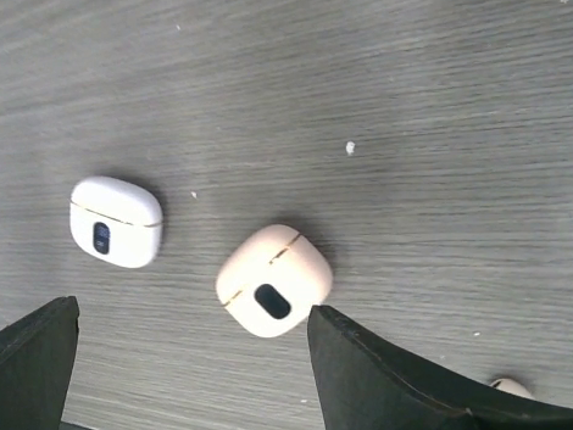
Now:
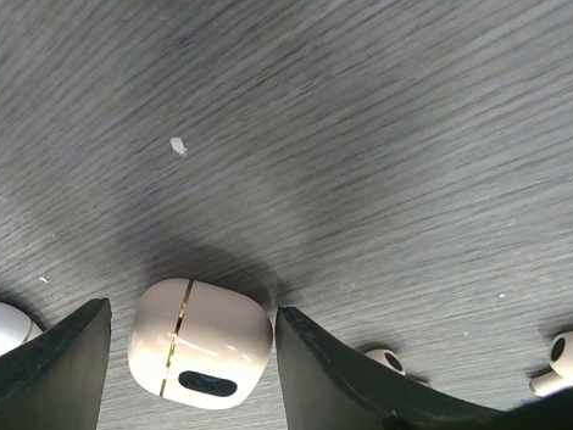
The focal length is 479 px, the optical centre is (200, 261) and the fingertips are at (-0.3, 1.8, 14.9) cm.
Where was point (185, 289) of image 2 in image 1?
[294, 237]
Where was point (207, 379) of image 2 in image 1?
[276, 297]
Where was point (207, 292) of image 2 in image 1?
[306, 247]
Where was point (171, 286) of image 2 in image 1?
[285, 230]
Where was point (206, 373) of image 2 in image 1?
[279, 291]
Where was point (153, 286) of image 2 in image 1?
[271, 226]
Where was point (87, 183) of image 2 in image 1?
[279, 144]
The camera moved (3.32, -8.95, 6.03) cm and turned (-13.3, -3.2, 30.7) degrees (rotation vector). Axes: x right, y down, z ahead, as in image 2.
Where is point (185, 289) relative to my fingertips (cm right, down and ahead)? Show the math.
Same point in image 1: (294, 237)
Lens distortion: small
Without the rotation = (294, 237) rotated by (13.3, 3.2, -30.7) degrees = (269, 71)
Shift in y = 71 − 289 = -218 px
Pixels from centre = 71 − 261 = -190 px
Depth = (focal length × move down − pixels from centre × move ahead) ÷ shift = (479 × (-8.95) − (-190) × 6.03) ÷ (-218) = (-4287.05 − (-1145.7)) ÷ (-218) = -3141.35 ÷ (-218) = 14.4 cm
Right of the camera = (x − centre x) × depth ÷ focal length = (185 − 200) × 14.4 ÷ 479 = -0.5 cm
Down from the camera = (y − centre y) × depth ÷ focal length = (289 − 261) × 14.4 ÷ 479 = 0.8 cm
Offset = (right, down, depth) − fingertips = (-0.5, 0.8, 14.4) − (-0.3, 1.8, 14.9) = (-0.2, -1.0, -0.5) cm
Between the fingers? maybe
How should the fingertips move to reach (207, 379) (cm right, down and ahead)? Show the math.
Same point in image 1: (276, 297)
Lens distortion: small
Without the rotation = (276, 297) rotated by (13.3, 3.2, -30.7) degrees = (283, 137)
Shift in y = 137 − 379 = -242 px
Pixels from centre = 137 − 261 = -124 px
Depth = (focal length × move down − pixels from centre × move ahead) ÷ shift = (479 × (-8.95) − (-124) × 6.03) ÷ (-242) = (-4287.05 − (-747.72)) ÷ (-242) = -3539.33 ÷ (-242) = 14.6 cm
Right of the camera = (x − centre x) × depth ÷ focal length = (207 − 200) × 14.6 ÷ 479 = 0.2 cm
Down from the camera = (y − centre y) × depth ÷ focal length = (379 − 261) × 14.6 ÷ 479 = 3.6 cm
Offset = (right, down, depth) − fingertips = (0.2, 3.6, 14.6) − (-0.3, 1.8, 14.9) = (0.5, 1.8, -0.3) cm
Between the fingers? yes
